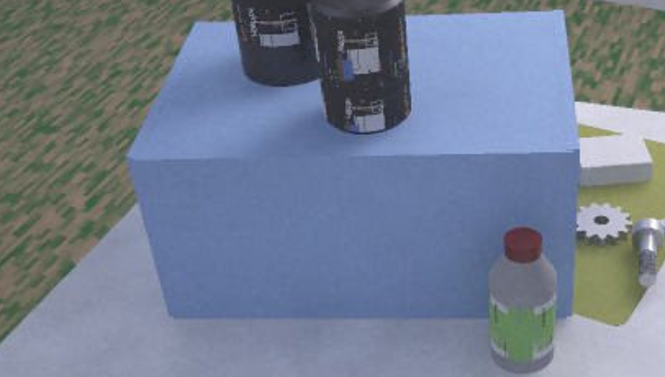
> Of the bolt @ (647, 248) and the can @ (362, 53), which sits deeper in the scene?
the bolt
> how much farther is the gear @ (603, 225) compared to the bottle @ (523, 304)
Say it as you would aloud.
eighteen centimetres
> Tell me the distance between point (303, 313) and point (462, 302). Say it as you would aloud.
fourteen centimetres
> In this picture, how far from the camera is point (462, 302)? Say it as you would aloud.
ninety centimetres
